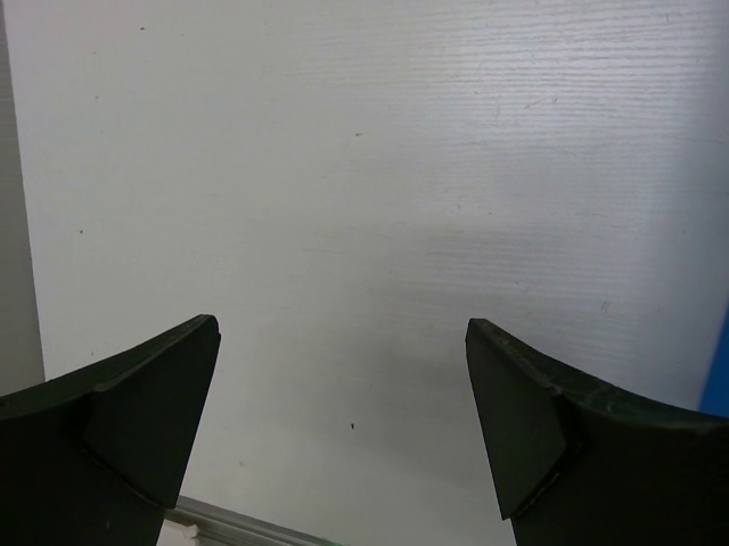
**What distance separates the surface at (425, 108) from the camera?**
Around 25.8 cm.

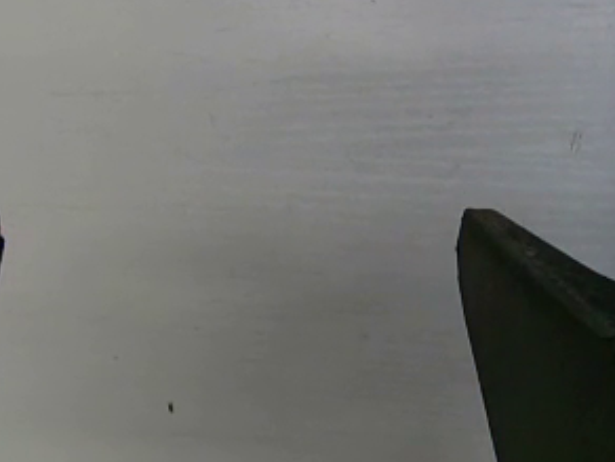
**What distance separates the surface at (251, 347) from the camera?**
Around 31.3 cm.

